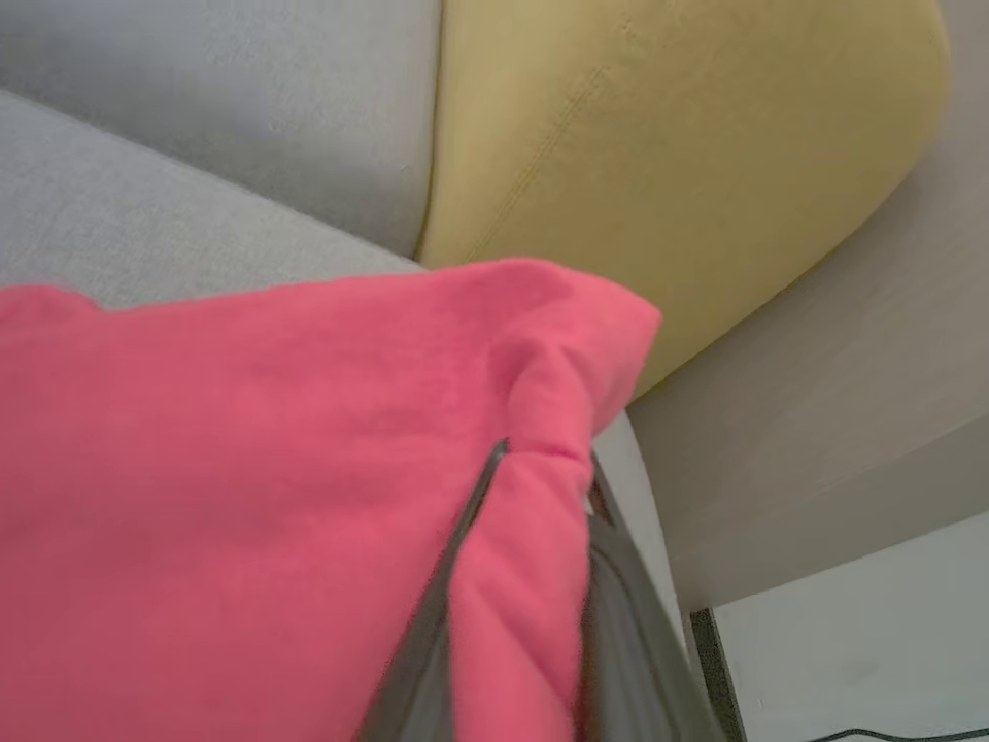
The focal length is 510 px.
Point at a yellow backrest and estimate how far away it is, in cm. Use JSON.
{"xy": [657, 135], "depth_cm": 35.6}
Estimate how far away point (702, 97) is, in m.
0.339
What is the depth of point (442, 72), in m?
0.621
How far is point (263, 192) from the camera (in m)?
0.396
